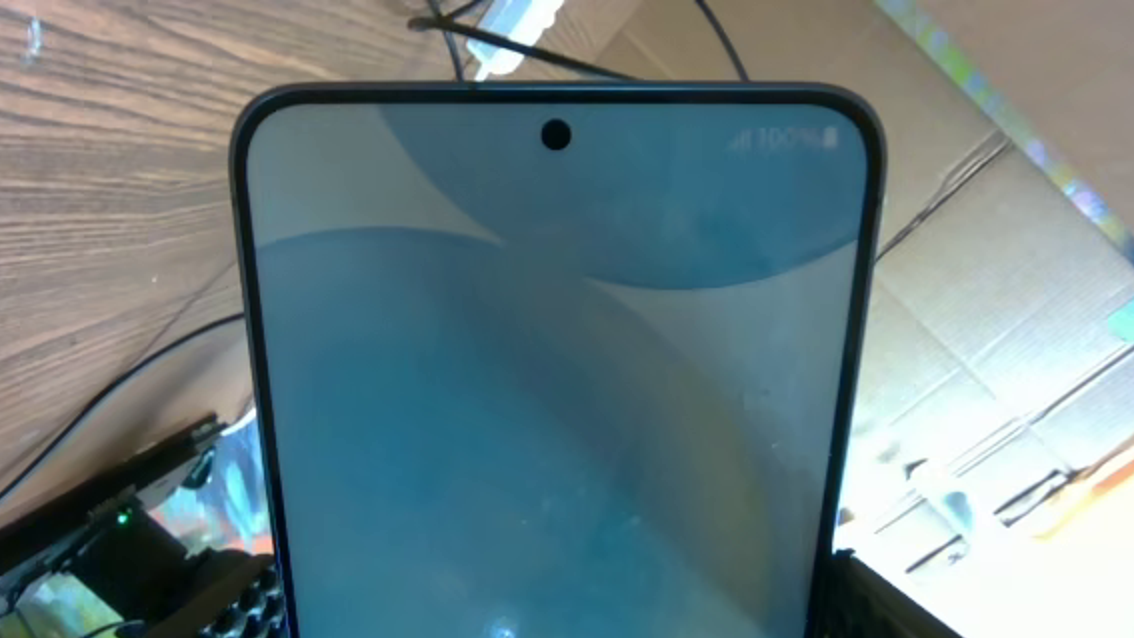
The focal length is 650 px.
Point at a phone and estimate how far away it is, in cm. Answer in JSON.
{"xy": [557, 263], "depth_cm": 7.9}
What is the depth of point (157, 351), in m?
0.412
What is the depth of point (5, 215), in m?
0.228
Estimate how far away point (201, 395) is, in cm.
54.7
